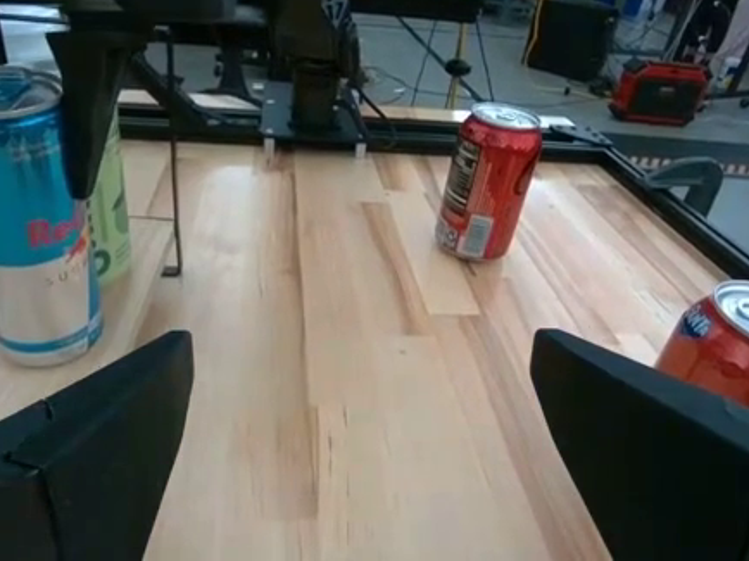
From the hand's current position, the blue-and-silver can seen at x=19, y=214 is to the left.
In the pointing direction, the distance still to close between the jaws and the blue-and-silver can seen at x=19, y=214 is 118 mm.
